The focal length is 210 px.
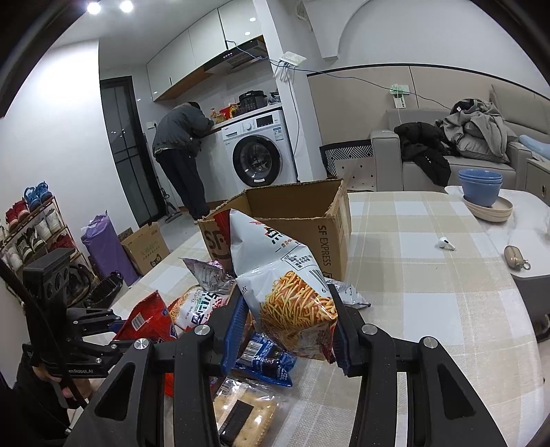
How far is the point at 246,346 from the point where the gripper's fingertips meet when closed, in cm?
11.1

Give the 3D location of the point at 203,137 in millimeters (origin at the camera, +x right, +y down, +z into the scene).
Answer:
(-942, -1176, 2131)

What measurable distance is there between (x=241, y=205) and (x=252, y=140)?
1.70 meters

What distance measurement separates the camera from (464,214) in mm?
344

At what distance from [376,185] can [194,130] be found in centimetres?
187.3

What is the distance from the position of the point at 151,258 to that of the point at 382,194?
5.541 ft

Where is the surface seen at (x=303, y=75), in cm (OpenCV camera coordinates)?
(19.5, -171.6, 172.1)

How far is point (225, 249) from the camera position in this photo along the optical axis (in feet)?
0.99

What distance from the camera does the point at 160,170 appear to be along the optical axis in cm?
247.0

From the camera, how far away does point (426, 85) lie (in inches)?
51.95

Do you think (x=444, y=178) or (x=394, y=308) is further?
(x=444, y=178)

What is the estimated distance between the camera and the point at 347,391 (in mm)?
153

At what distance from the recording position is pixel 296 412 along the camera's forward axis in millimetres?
145

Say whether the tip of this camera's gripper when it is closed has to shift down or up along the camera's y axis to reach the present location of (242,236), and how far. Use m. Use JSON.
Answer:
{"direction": "up", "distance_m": 0.038}

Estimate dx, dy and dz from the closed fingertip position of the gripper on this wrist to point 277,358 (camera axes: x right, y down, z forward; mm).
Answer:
(-7, 78, 48)

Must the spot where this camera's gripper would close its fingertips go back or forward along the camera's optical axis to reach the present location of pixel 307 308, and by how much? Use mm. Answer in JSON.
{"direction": "back", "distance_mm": 45}

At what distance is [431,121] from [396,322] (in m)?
2.18

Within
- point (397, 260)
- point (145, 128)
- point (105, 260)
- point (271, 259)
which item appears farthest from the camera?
point (145, 128)

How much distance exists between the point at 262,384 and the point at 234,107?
2.54 m

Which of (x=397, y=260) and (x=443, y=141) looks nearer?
(x=397, y=260)

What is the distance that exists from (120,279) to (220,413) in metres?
0.99

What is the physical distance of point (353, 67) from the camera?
156.5 cm

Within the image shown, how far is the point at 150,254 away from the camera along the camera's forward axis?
1.48 m

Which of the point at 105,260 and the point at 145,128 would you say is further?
the point at 145,128

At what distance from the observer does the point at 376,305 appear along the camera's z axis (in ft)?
0.77

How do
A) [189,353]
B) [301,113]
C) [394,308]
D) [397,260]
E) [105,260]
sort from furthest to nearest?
[301,113], [105,260], [397,260], [394,308], [189,353]

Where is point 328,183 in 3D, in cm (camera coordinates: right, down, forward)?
(7.9, -9.9, 36.2)
